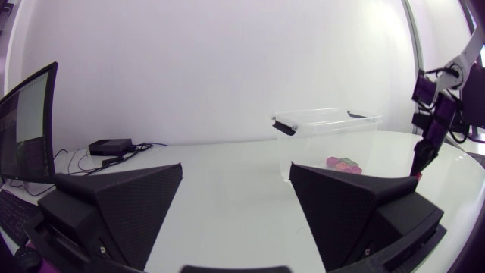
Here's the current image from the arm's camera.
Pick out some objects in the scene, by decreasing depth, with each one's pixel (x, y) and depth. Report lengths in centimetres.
- small black box: [117, 147], 65.8 cm
- clear plastic bin: [307, 137], 32.1 cm

